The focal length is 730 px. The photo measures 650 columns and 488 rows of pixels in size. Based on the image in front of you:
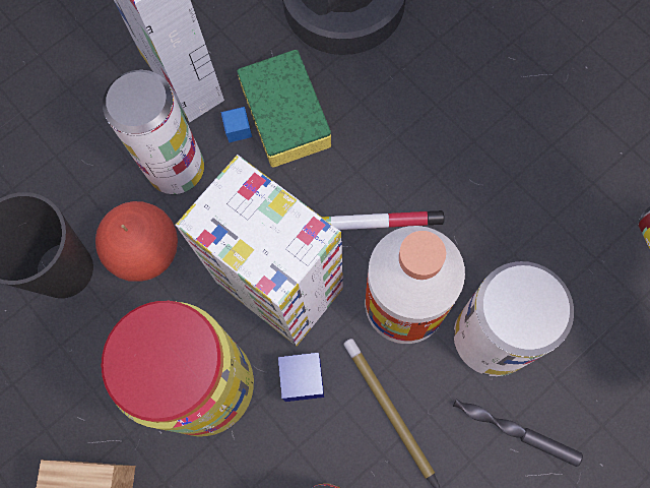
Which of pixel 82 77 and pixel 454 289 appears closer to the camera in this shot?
pixel 454 289

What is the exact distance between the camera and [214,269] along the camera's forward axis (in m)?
0.553

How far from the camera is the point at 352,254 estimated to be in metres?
0.641

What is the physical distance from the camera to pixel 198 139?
0.677m

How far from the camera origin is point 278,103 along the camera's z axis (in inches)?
25.63

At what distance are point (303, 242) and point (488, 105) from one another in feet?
0.952

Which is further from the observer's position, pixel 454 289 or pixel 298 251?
pixel 454 289

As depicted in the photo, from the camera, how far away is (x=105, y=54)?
707 millimetres

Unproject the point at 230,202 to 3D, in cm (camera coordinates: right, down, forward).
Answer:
(-6.3, -2.7, 48.6)

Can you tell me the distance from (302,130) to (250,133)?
54 millimetres

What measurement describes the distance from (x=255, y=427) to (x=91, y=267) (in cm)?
20.0

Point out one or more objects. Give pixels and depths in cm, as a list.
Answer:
- cup [29, 246]: 62.3 cm
- cube [236, 124]: 65.6 cm
- box [266, 248]: 47.6 cm
- marker [386, 220]: 63.6 cm

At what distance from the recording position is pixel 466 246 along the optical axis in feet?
2.098

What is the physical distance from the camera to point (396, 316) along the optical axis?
0.522 metres

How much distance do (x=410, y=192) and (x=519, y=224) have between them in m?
0.099

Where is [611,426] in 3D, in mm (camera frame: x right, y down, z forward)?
(231, 147, 592)

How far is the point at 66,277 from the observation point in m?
0.585

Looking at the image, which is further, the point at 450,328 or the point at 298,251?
the point at 450,328
